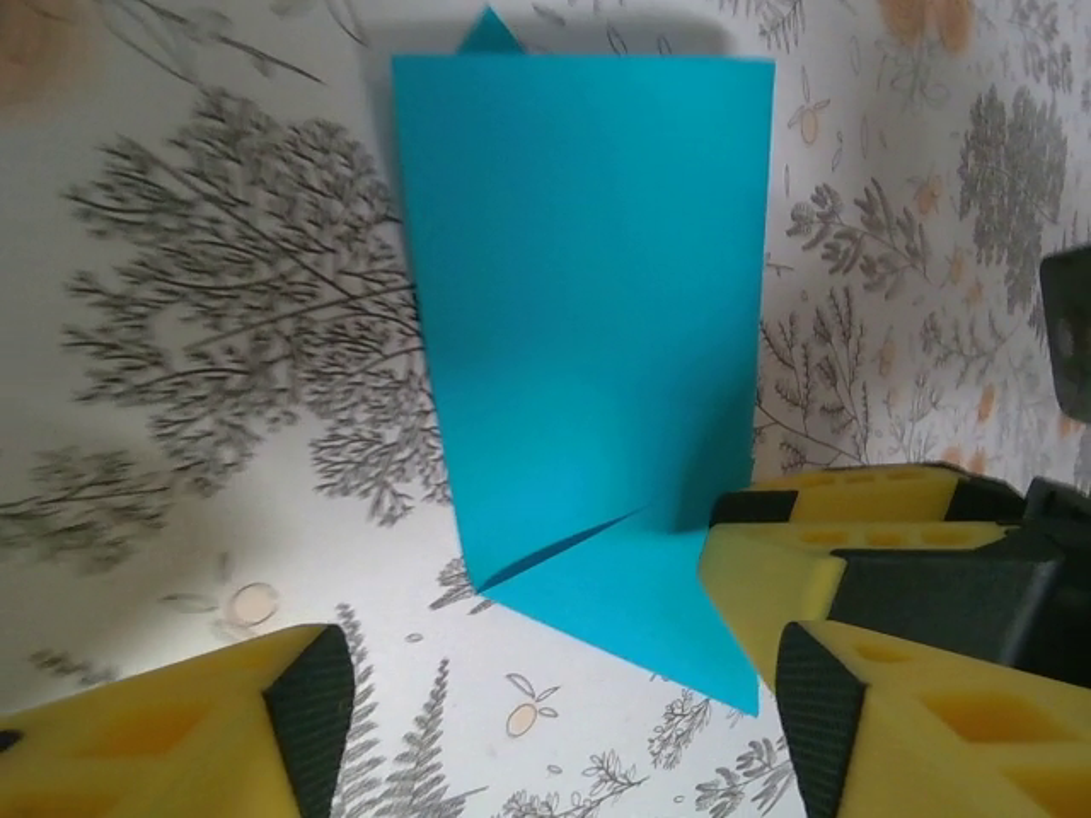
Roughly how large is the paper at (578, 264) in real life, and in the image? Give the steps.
Real size ≈ 12.6 cm
Opposite edges: (571, 632), (583, 56)
Size in the image = √((583 − 571)² + (632 − 56)²) = 576 px
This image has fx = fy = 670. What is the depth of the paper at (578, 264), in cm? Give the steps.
Distance from the camera = focal length × real size / size in the image = 670 × 12.6 / 576 = 14.7 cm
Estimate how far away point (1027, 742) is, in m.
0.06
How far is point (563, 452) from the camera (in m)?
0.15
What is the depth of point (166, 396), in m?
0.10
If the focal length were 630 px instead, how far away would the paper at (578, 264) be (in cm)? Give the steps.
Distance from the camera = focal length × real size / size in the image = 630 × 12.6 / 576 = 13.8 cm
